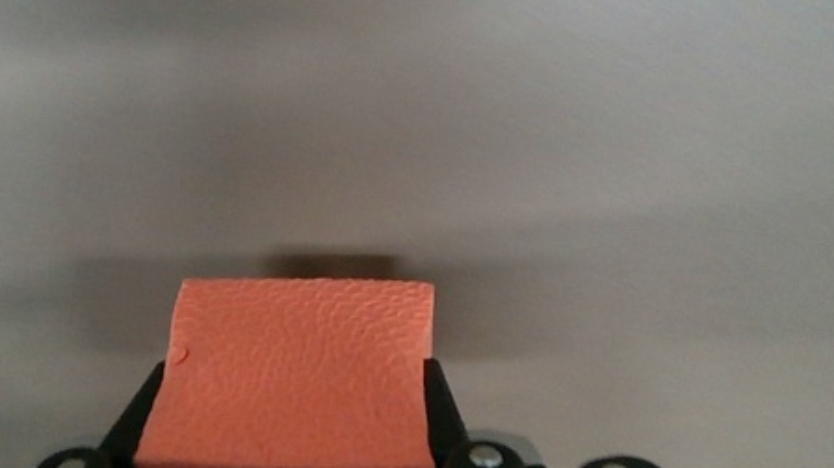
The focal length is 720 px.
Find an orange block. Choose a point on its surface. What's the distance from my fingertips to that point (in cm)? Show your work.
Where the fingertips would meet: pixel (299, 396), depth ≈ 16.4 cm
Orange block: pixel (286, 461), depth ≈ 12.0 cm
Ahead = object depth − fingertip depth = 12.0 − 16.4 = -4.4 cm
Right of the fingertips ≈ 0.1 cm
Down from the fingertips ≈ -0.5 cm
Straight-line distance = √(ahead² + right² + down²) = √((-4.4)² + 0.1² + (-0.5)²) = 4.4 cm
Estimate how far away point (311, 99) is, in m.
0.181
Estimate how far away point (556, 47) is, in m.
0.173
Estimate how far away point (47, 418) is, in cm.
21.3
